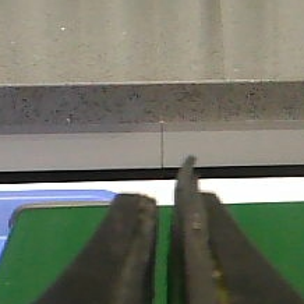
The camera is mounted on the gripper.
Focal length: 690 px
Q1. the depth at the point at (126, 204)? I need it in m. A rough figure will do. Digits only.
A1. 0.10

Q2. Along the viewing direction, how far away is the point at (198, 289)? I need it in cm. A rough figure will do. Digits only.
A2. 8

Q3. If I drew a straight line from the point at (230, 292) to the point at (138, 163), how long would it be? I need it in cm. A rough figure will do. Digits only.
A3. 56

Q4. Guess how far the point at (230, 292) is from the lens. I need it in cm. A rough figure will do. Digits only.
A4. 8

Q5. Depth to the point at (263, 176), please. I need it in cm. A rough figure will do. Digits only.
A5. 64

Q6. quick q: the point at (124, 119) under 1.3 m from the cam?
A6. Yes.

